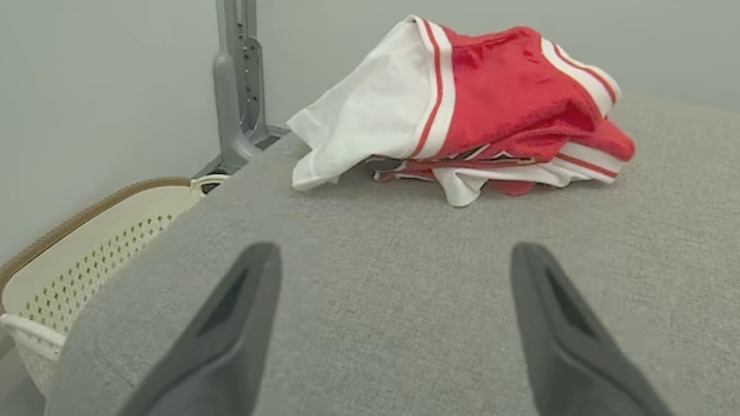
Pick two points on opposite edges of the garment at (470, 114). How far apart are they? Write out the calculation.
Real size ≈ 19.4 cm
Endpoints: (318, 100), (618, 128)
Size in pixels = √((618 - 318)² + (128 - 100)²) = 301 px
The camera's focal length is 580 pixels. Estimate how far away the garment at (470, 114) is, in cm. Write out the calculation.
Depth = focal length × real size / size in pixels = 580 × 19.4 / 301 = 37.4 cm
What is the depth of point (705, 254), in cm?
31.9
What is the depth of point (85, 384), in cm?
28.2
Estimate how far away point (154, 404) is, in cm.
7.1
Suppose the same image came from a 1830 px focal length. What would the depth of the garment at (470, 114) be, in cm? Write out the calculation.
Depth = focal length × real size / size in pixels = 1830 × 19.4 / 301 = 117.9 cm
